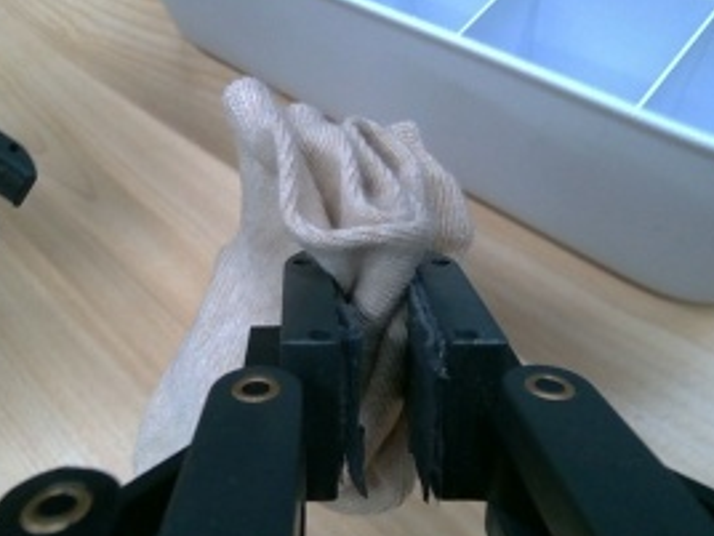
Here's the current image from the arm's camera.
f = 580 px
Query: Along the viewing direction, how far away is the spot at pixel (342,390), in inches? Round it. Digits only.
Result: 3
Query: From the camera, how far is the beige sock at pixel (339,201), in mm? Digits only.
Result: 96
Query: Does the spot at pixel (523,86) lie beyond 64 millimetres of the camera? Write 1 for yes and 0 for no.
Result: 1
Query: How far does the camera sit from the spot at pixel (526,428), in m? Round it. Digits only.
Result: 0.06
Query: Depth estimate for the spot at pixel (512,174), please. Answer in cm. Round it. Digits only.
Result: 20
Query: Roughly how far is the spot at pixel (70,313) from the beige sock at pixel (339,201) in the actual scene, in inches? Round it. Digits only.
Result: 7
